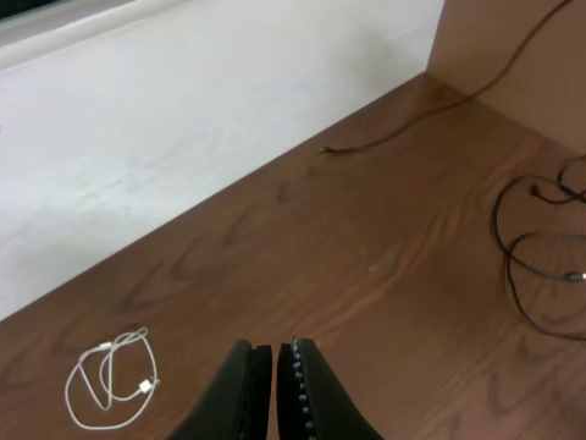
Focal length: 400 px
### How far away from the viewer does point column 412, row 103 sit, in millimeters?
Close to 953 mm.

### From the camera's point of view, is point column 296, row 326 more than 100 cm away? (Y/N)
N

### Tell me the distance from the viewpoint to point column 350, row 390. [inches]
That's 21.8 in.

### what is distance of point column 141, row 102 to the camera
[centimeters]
I'd estimate 53.6 cm.

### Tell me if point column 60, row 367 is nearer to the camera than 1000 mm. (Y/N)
Y

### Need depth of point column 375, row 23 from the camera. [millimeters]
It's about 781 mm away.

